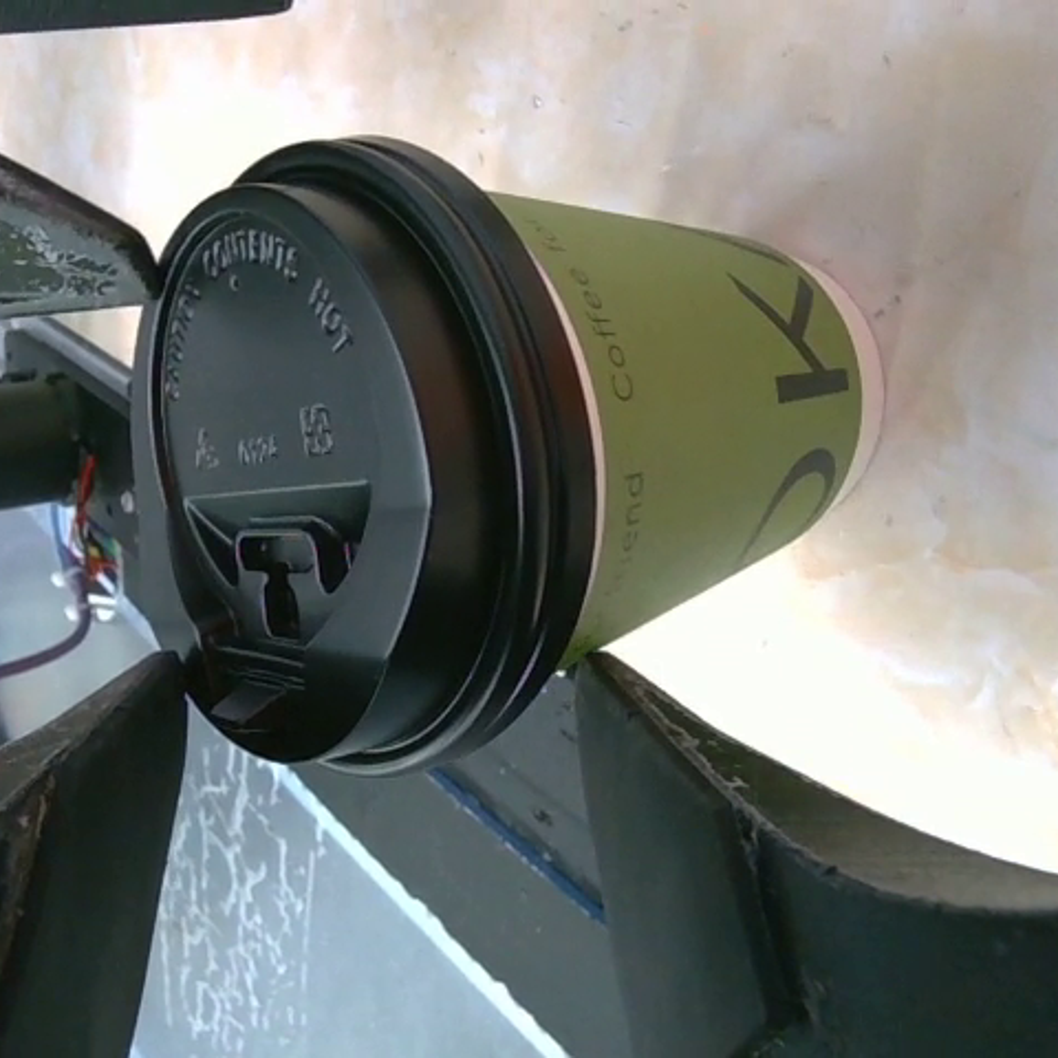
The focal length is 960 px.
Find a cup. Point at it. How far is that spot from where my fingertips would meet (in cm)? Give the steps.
Where the fingertips would meet: at (383, 667), depth ≈ 14.9 cm
Cup: at (508, 406), depth ≈ 10.6 cm
Ahead = object depth − fingertip depth = 10.6 − 14.9 = -4.3 cm
Right of the fingertips ≈ 1.5 cm
Down from the fingertips ≈ -3.5 cm
Distance = √(ahead² + right² + down²) = √((-4.3)² + 1.5² + (-3.5)²) = 5.7 cm
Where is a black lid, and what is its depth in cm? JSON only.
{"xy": [364, 567], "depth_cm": 11.2}
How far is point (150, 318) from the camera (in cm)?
14.3
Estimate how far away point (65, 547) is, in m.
0.559
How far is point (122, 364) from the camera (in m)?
0.457
